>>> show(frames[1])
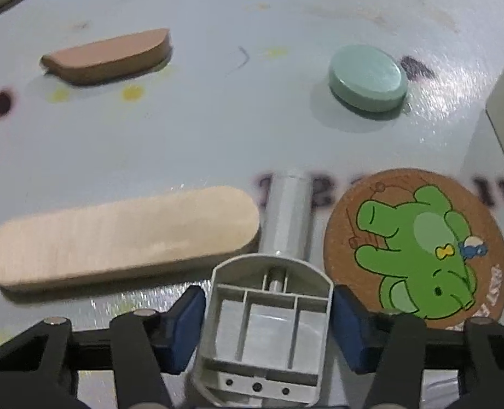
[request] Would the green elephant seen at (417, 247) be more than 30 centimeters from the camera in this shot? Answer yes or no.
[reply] No
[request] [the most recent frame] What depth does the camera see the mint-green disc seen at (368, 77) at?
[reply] About 22.8 centimeters
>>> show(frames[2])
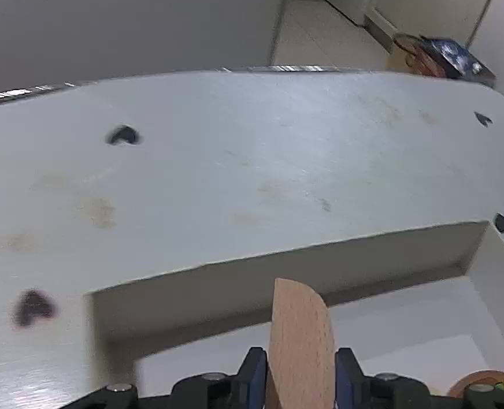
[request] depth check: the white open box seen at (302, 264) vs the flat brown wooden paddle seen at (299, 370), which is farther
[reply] The white open box
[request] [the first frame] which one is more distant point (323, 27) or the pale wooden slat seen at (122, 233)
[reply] Point (323, 27)
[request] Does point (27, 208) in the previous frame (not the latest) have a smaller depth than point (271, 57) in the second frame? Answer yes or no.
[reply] Yes
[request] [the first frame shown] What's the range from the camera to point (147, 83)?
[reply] About 24.0 centimeters
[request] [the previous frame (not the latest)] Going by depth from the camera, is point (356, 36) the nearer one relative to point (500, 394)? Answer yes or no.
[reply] No
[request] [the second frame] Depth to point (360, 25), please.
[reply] About 249.5 centimeters
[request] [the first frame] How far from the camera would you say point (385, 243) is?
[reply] About 18.1 centimeters
